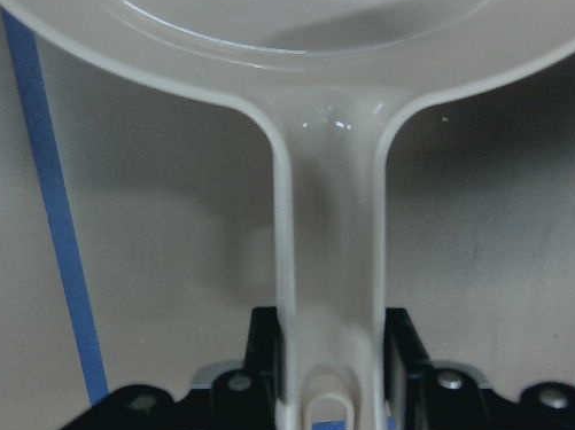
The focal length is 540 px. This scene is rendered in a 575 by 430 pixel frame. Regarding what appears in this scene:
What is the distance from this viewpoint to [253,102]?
0.14 m

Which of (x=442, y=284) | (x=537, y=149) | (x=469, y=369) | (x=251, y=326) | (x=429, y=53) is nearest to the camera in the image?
(x=469, y=369)

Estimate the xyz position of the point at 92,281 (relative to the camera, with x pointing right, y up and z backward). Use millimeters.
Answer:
(-84, -29, -232)

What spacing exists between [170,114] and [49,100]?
0.04m

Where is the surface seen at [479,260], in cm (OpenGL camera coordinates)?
(8.6, -2.0, -23.9)

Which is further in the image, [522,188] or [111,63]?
[522,188]

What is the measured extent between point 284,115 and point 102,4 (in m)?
0.08

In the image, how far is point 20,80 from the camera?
0.20 m

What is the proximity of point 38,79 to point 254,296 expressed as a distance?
12.3 centimetres

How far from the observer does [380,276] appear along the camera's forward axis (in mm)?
153

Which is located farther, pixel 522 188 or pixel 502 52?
pixel 522 188

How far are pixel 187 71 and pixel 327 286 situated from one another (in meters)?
0.08

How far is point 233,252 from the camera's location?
23.1 cm

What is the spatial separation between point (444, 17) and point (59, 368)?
8.76 inches

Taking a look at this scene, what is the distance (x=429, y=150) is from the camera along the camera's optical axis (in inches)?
8.64

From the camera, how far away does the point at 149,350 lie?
24.6cm

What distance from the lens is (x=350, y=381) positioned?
157mm

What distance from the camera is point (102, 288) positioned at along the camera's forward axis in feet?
0.77

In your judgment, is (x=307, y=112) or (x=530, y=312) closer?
(x=307, y=112)

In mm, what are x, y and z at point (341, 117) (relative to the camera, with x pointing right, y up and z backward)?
(16, 29, -158)

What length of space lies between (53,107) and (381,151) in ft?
0.43

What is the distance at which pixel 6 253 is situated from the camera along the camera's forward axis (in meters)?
0.23

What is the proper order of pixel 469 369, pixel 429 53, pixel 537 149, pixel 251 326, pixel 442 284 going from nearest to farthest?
pixel 469 369, pixel 251 326, pixel 429 53, pixel 537 149, pixel 442 284
